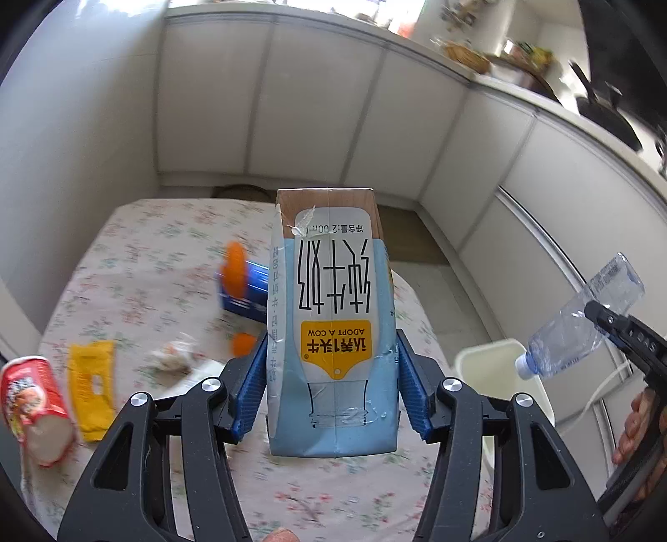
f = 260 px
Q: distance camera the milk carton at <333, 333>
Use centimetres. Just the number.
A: 10
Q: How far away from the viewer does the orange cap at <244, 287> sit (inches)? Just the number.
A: 11
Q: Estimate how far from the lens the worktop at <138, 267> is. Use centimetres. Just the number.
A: 31
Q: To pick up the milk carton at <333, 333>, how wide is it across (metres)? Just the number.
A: 0.05
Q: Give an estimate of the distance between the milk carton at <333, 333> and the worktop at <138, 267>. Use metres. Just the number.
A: 0.37
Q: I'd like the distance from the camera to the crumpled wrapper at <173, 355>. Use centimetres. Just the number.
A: 23
